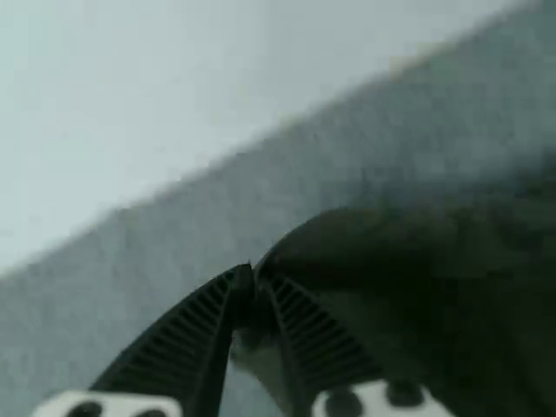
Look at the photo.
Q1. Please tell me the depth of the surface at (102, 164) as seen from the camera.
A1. approximately 35.7 centimetres

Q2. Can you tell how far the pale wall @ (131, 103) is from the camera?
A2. approximately 32.0 centimetres

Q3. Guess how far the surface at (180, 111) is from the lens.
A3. approximately 34.1 centimetres

